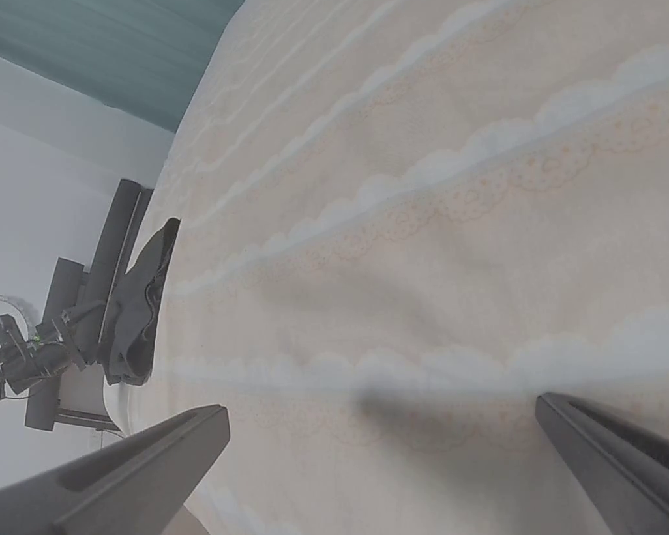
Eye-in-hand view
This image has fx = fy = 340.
### How do the surface at column 476, row 233 and the surface at column 416, row 149 compare, which is closer to the camera?
A. the surface at column 476, row 233
B. the surface at column 416, row 149
A.

### How much further away from here is the surface at column 478, row 76 than the surface at column 431, row 448? I need it in centimeters.
2.4 centimeters

### What distance separates the surface at column 608, row 406 from the camera?
A. 1.3 centimeters
B. 5.9 centimeters
C. 0.6 centimeters
D. 2.8 centimeters
B.

### Tell me how far into the scene the surface at column 126, row 240 sits, measured from the camera.
A. 205.5 centimeters
B. 97.1 centimeters
A.

### the depth at the surface at column 649, row 140?
A. 6.2 centimeters
B. 10.2 centimeters
A.

### need distance the surface at column 476, row 233 to the surface at column 608, row 406
A. 12.8 centimeters
B. 6.2 centimeters
C. 55.0 centimeters
D. 26.5 centimeters
B.

